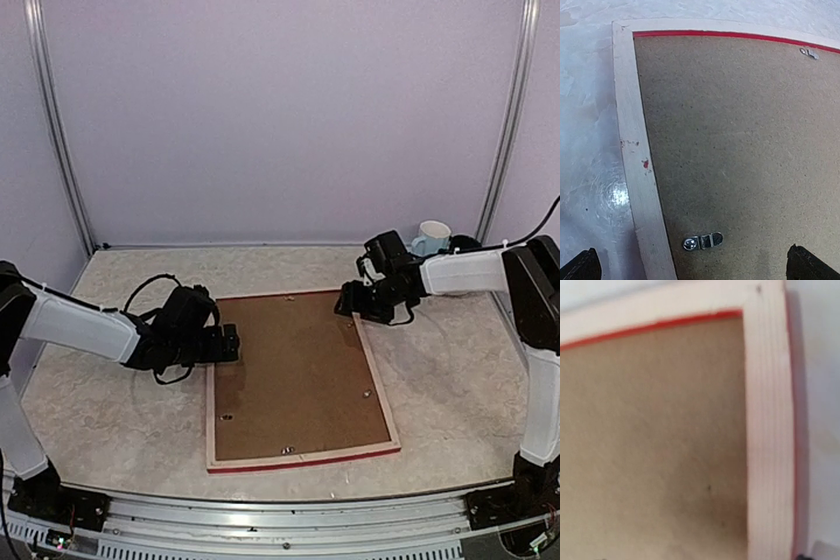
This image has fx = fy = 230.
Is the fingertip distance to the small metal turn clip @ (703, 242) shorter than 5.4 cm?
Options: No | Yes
Yes
